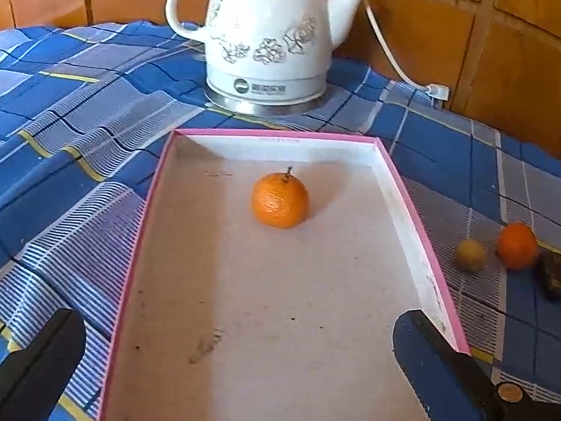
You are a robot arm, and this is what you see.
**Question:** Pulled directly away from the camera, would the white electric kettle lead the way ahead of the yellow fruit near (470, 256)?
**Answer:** yes

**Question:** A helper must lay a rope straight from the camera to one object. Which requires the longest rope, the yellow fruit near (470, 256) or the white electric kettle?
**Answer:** the white electric kettle

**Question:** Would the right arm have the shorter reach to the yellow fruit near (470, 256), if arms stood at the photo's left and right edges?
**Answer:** yes

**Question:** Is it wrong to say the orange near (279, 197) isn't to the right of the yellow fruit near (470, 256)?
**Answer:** no

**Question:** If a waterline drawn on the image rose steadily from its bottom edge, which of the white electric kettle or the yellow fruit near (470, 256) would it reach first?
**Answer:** the yellow fruit

